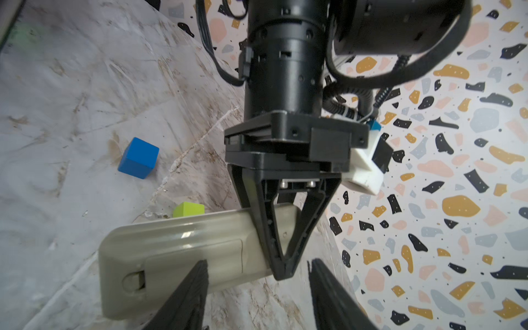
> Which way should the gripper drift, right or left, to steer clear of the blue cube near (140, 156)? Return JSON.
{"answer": "right"}
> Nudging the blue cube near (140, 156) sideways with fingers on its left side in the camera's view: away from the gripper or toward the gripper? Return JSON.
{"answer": "toward the gripper"}
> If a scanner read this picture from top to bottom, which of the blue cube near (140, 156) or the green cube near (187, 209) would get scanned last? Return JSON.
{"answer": "the green cube"}
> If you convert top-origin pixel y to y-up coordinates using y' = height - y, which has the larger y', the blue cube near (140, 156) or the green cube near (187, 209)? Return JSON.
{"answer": "the blue cube"}
